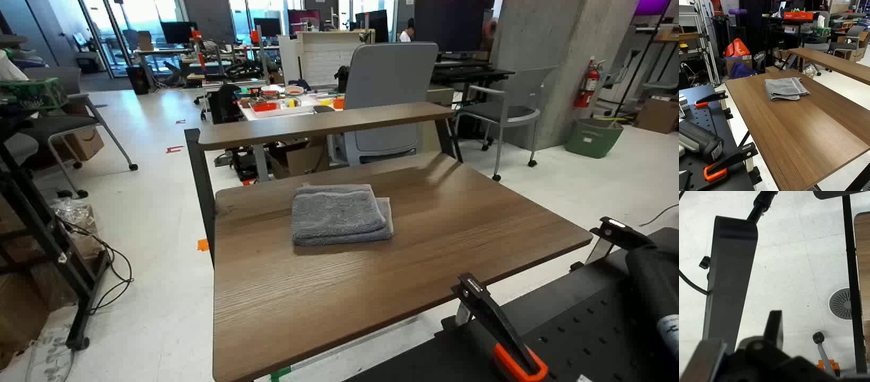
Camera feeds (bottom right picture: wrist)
I'd like to know how much farther the surface at (763, 240) is than the surface at (781, 352) from where the camera is.
[1] 0.74m
[2] 1.35m
[2] 1.35m
Need depth of the black bar at (853, 286) from the camera.
[1] 0.33m
[2] 0.66m
[2] 0.66m
Given the surface at (794, 331) and the surface at (821, 284), return the one closer to the camera.
[1] the surface at (821, 284)
[2] the surface at (794, 331)
[1] the surface at (821, 284)
Find the depth of the surface at (694, 309).
[1] 1.88m
[2] 3.79m
[3] 15.50m
[4] 7.67m
[1] 1.88m
Guess how far the surface at (679, 315) is from the lens.
[1] 1.94m
[2] 1.08m
[3] 0.61m
[1] 1.94m
How far does the camera sit from the surface at (679, 295)?
[1] 1.08m
[2] 1.83m
[2] 1.83m
how far between the black bar at (853, 286) and the surface at (821, 284)
[1] 0.86m
[2] 0.45m
[1] 0.86m
